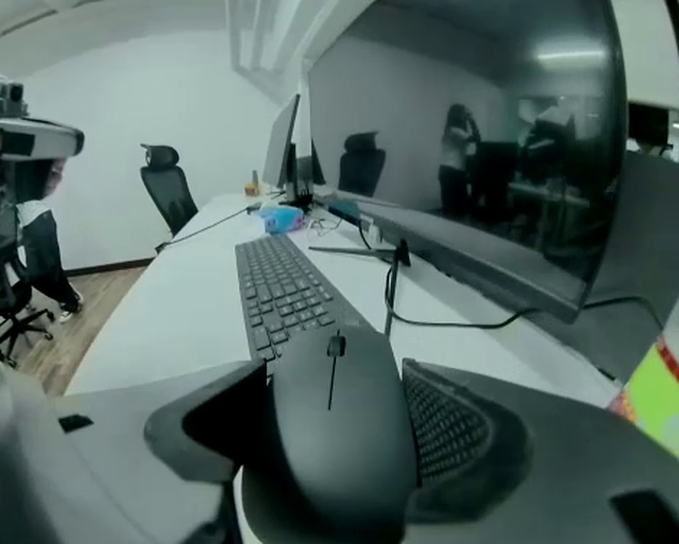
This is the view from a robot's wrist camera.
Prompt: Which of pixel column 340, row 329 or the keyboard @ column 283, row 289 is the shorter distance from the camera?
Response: pixel column 340, row 329

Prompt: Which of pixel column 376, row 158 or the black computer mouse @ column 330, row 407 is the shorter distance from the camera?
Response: black computer mouse @ column 330, row 407

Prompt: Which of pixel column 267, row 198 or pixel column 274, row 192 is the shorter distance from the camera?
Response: pixel column 267, row 198

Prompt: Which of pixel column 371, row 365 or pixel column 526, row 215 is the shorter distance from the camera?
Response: pixel column 371, row 365

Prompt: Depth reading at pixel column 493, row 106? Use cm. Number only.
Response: 13.1

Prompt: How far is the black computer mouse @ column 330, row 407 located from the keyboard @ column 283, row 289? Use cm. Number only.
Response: 26.3

